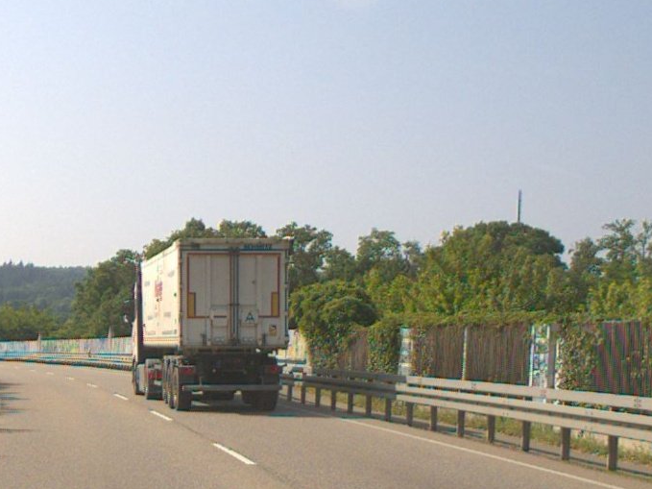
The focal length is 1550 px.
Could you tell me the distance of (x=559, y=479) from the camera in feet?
59.4

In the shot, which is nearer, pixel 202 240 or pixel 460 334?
pixel 202 240

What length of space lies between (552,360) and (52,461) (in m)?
16.0

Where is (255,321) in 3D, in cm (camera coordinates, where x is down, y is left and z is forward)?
(163, 157, 3467)

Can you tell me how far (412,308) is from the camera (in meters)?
45.7

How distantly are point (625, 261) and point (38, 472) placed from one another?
18.2m

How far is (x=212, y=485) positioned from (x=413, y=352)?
91.2 ft

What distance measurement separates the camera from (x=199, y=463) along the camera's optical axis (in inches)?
775

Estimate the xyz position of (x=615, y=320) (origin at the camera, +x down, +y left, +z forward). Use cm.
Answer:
(138, -538, 3002)

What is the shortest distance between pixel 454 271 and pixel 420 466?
25884mm

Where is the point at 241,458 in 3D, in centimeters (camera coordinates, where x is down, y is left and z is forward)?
(270, 111, 2045)

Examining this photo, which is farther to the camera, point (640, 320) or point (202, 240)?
point (202, 240)

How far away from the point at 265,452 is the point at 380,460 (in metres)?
1.95

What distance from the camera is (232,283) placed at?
3473cm

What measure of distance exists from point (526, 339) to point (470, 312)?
4115 mm

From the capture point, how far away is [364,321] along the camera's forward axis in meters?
51.6

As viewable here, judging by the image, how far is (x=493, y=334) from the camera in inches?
1472

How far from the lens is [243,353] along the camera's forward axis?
116 feet

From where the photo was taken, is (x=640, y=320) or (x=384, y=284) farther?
(x=384, y=284)

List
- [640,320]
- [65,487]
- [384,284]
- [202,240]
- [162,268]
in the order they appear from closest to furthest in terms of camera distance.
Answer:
[65,487] < [640,320] < [202,240] < [162,268] < [384,284]

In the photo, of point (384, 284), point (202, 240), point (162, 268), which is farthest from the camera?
point (384, 284)

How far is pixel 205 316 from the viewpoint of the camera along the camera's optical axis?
34.4 metres

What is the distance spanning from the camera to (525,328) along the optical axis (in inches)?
1381
